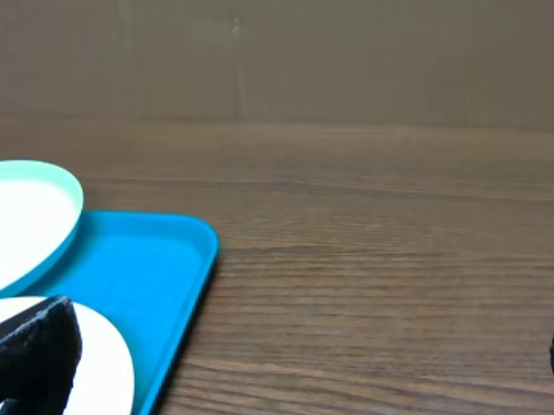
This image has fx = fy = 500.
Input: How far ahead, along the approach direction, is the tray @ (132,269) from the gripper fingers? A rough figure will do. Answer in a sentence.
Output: I'd say 23 centimeters.
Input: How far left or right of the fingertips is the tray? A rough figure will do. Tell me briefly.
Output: Roughly 14 centimeters left.
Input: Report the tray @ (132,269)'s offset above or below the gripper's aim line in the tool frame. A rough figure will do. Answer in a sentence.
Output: Go 18 centimeters down.
